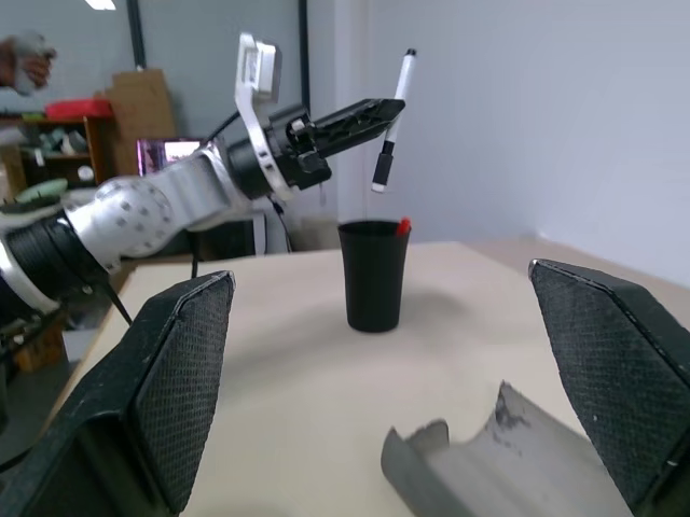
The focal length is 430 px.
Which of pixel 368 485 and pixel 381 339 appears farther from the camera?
pixel 381 339

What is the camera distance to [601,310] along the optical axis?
2.94 inches

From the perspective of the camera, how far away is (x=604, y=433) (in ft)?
0.24

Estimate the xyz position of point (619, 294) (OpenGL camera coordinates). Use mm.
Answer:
(48, -7, -72)

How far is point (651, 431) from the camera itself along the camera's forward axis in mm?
63

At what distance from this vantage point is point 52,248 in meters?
0.29

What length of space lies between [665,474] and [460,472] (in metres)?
0.25

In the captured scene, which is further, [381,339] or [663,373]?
[381,339]

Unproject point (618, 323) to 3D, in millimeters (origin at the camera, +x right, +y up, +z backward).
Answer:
(46, -11, -70)

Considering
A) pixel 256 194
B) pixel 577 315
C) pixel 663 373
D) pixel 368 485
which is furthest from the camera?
pixel 256 194

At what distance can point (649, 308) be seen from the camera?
6.9 cm

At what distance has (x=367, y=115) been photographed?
1.055 ft

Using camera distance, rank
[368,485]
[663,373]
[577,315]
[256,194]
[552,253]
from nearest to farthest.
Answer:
1. [663,373]
2. [577,315]
3. [368,485]
4. [256,194]
5. [552,253]

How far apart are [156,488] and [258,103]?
0.29 metres

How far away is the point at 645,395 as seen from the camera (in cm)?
6.4

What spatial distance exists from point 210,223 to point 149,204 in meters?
0.05

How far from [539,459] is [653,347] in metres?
0.27

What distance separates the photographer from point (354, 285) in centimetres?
46.0

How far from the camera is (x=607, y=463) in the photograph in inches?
2.90

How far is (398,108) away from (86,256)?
25.2cm

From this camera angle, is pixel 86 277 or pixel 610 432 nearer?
pixel 610 432

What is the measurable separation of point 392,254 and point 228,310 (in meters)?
0.36

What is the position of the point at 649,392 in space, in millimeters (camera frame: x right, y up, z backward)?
(47, -21, -63)
